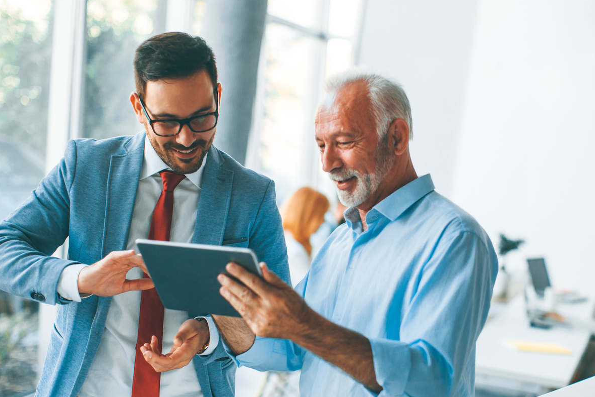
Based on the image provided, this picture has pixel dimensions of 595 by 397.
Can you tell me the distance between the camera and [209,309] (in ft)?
4.31

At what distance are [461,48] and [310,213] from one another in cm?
363

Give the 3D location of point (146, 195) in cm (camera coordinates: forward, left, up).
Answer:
(167, 43, 1)

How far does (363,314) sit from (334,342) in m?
0.33

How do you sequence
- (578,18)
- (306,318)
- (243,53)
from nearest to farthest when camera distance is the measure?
1. (306,318)
2. (243,53)
3. (578,18)

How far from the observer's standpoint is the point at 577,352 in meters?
3.41

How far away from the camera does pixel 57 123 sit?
396cm

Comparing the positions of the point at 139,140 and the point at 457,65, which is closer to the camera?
the point at 139,140

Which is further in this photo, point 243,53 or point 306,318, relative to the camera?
point 243,53

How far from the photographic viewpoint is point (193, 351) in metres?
1.49

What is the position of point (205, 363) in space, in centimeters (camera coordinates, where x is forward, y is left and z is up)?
(159, 25, -46)

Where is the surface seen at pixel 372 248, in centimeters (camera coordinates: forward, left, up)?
(157, -21, -14)

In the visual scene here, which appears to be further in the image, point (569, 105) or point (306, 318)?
point (569, 105)

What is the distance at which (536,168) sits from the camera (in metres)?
6.53

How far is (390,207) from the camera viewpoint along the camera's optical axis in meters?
1.56

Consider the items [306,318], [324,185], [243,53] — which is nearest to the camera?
[306,318]

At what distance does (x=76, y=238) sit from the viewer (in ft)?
5.25

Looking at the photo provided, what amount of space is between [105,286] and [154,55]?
1.98ft

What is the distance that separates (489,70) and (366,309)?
5953 mm

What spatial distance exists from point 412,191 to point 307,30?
18.6ft

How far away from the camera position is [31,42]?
377 cm

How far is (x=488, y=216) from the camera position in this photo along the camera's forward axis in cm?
685

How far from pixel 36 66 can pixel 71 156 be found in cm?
257
